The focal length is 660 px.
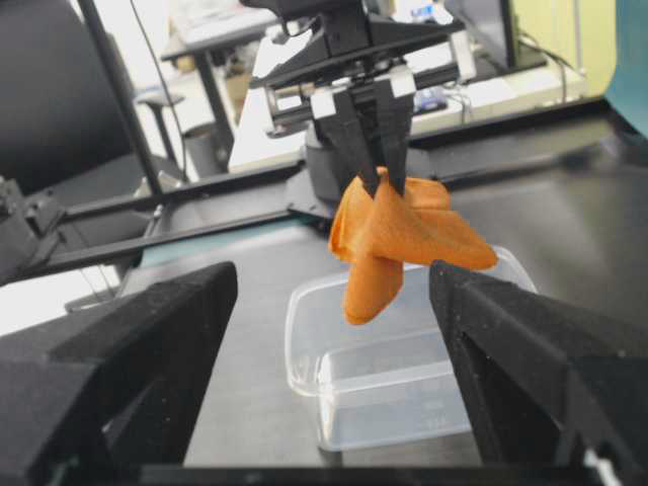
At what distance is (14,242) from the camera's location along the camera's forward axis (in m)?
0.836

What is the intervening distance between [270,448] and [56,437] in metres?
0.474

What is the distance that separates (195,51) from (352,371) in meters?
1.673

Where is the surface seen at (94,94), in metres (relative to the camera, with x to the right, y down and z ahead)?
(-0.608, -0.426, 1.774)

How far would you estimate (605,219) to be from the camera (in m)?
0.685

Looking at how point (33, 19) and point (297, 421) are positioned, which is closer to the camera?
point (297, 421)

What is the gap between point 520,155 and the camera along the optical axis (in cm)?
84.7

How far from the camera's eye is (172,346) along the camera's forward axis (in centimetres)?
11.3

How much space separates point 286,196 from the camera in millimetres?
890

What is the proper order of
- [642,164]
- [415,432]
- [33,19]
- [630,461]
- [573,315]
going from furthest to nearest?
[33,19] > [642,164] > [415,432] > [573,315] > [630,461]

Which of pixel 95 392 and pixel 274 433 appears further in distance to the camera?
pixel 274 433

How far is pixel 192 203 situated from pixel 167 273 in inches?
7.26

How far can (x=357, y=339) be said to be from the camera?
0.600 meters

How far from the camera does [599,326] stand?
99mm

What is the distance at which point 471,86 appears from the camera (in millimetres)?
1178

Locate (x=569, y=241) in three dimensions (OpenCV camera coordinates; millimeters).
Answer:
(253, -11, 668)

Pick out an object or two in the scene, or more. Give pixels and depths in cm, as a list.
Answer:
- empty tub [405, 374]: 45.4 cm
- towel [396, 239]: 39.3 cm

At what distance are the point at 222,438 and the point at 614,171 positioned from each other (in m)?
0.530
